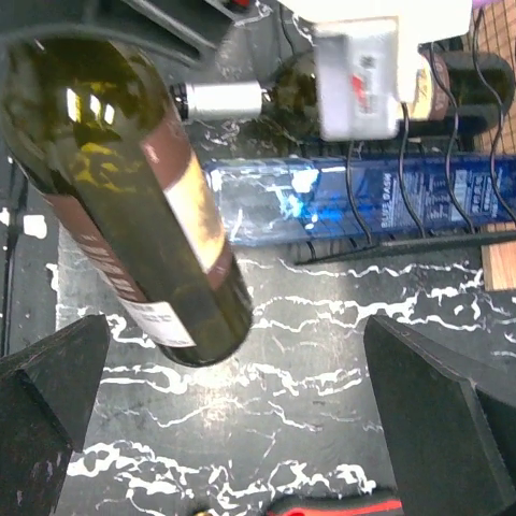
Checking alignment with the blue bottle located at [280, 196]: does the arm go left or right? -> Right, I think.
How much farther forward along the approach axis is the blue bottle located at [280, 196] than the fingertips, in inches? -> Estimated 6.9 in.
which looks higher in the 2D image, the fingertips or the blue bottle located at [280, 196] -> The blue bottle located at [280, 196] is higher in the 2D image.
